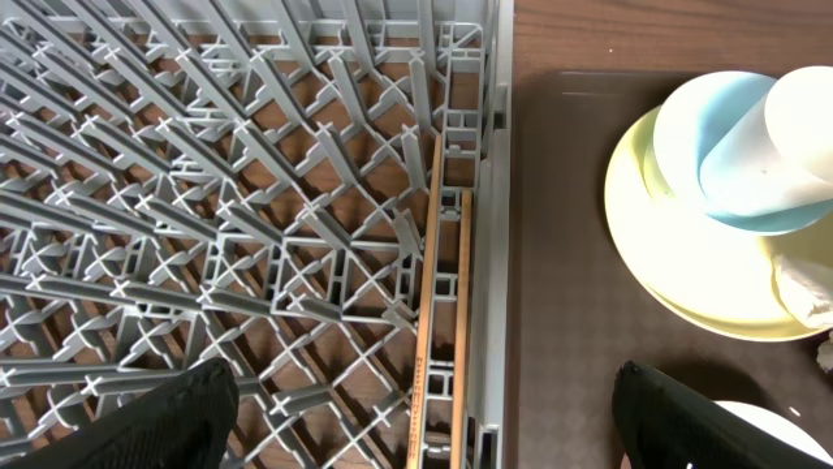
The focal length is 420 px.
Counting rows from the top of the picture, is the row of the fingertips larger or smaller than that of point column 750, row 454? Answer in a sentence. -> The row number is smaller for the fingertips.
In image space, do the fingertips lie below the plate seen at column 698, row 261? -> Yes.
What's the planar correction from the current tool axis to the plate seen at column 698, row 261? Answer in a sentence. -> It's 0.203 m right and 0.079 m down in the gripper's frame.
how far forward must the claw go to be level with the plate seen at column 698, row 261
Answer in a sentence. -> Counting only the direction the gripper points, the plate seen at column 698, row 261 is ahead of the jaw tips by 0.196 m.
